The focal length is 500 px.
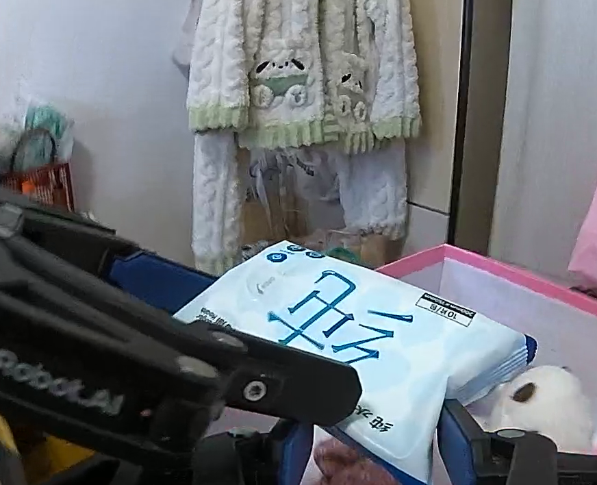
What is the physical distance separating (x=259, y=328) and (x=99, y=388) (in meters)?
0.104

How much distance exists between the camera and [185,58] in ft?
4.967

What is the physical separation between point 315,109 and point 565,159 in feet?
1.759

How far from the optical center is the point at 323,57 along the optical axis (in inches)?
43.63

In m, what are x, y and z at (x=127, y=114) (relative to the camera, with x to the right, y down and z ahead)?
(-0.535, -0.401, 1.494)

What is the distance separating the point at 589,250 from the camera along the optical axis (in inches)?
31.70

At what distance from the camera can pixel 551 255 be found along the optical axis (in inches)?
39.33

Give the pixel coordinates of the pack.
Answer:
[359,338]

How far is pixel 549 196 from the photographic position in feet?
3.199

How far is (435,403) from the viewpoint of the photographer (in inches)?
5.26

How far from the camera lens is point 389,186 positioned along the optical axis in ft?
4.401

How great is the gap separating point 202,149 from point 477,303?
0.823 m

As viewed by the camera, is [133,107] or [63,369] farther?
[133,107]

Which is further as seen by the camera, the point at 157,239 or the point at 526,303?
the point at 157,239

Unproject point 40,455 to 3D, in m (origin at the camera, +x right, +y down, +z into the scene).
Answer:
(-0.663, 0.500, 1.078)

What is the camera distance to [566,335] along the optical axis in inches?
13.58

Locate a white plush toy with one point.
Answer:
(550, 396)

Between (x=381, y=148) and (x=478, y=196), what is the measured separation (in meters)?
0.280

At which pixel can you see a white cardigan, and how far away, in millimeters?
(304,57), 1049 millimeters

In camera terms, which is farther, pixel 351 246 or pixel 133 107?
pixel 133 107
